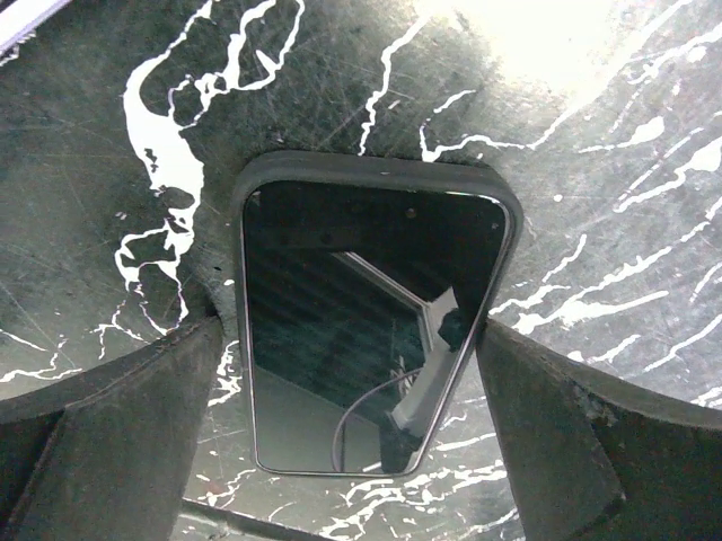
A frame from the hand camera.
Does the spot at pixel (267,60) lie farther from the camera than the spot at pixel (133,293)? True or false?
false

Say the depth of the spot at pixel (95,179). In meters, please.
Approximately 0.113 m.

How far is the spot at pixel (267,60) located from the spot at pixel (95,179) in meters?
Roughly 0.056 m in a straight line.

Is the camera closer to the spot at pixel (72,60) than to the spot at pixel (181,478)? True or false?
true

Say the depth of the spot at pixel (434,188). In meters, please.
About 0.107 m.

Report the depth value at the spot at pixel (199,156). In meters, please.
Roughly 0.111 m from the viewpoint.

